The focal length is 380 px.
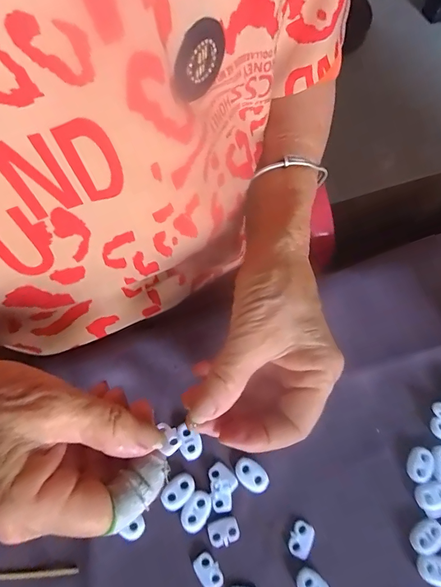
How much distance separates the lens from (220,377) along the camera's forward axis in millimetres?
203

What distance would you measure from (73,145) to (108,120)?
0.02 meters

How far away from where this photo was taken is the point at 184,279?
28.9 centimetres

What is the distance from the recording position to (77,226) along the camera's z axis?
198 millimetres

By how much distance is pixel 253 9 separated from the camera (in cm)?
18.9

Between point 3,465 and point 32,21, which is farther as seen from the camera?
point 3,465

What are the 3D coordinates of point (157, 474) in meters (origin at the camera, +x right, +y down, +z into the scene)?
(-0.031, 0.089, 0.187)

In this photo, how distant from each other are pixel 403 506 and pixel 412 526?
1.2 centimetres

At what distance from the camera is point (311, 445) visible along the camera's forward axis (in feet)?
0.86

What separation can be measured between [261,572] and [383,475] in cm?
9.9

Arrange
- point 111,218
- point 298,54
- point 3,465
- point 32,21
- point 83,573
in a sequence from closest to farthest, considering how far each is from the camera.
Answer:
point 32,21 < point 3,465 < point 111,218 < point 83,573 < point 298,54

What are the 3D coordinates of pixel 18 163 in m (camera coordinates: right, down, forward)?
(-0.085, -0.054, 0.160)

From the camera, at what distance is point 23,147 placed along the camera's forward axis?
0.15 metres

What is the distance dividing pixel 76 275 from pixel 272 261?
114 mm

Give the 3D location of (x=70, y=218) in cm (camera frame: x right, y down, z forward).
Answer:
(-7.5, -3.8, 19.2)

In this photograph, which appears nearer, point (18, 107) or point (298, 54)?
point (18, 107)

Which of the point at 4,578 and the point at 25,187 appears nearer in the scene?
the point at 25,187

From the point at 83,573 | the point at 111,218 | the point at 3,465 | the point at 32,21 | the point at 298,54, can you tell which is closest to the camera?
the point at 32,21

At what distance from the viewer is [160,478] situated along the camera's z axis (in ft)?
0.61

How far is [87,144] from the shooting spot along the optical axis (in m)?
0.16

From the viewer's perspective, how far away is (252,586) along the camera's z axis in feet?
0.74

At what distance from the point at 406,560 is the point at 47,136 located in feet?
1.00

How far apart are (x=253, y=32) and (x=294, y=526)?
0.936 ft
